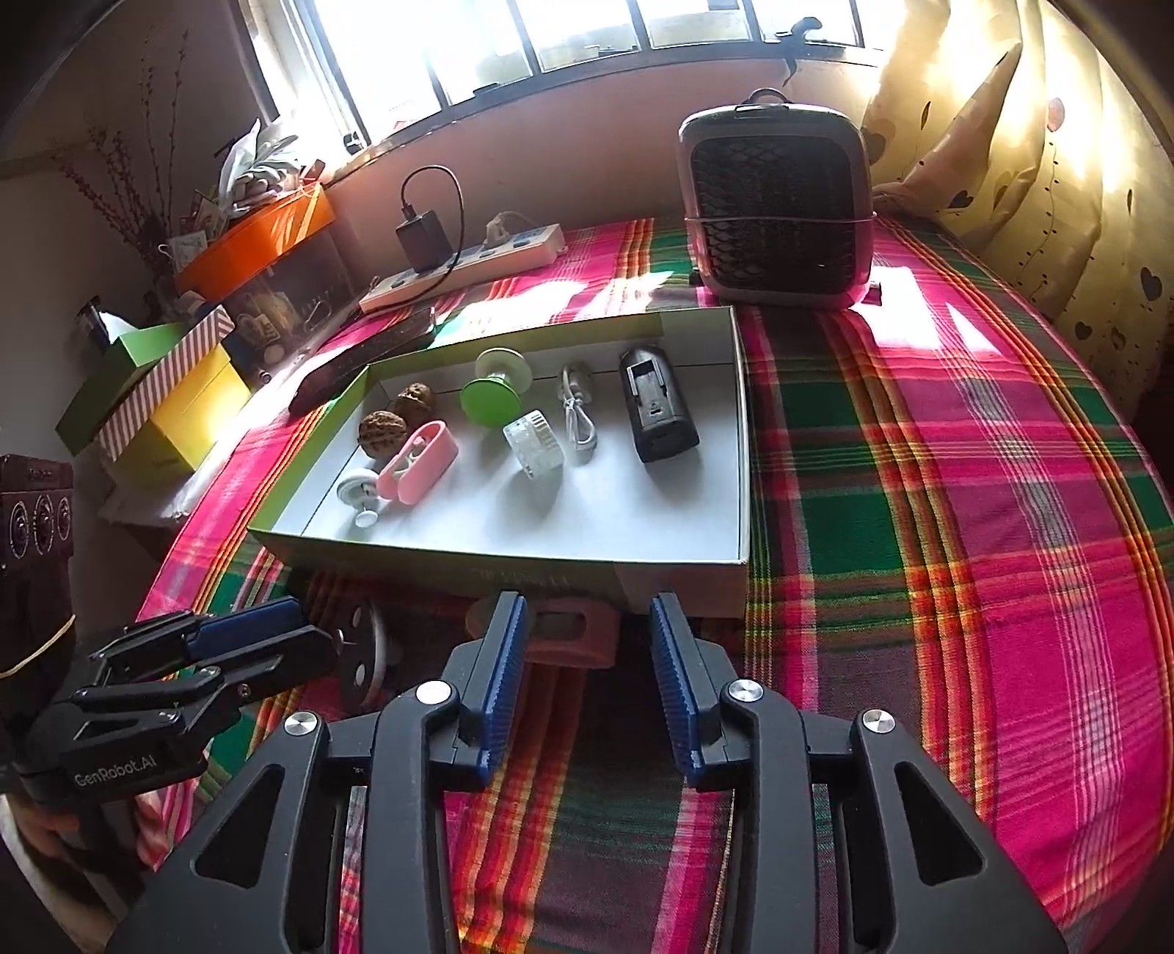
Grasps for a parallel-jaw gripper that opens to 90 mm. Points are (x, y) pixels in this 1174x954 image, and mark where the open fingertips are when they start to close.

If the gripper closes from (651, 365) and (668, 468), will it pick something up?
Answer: No

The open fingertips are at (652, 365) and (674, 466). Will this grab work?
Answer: No

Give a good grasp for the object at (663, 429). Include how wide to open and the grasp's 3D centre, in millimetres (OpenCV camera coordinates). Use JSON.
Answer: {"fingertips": [[608, 420], [703, 400]], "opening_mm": 47, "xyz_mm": [35, -40, 212]}

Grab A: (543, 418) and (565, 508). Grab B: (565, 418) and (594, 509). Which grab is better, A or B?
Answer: A

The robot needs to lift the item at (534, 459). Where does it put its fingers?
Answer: [[501, 481], [583, 444]]

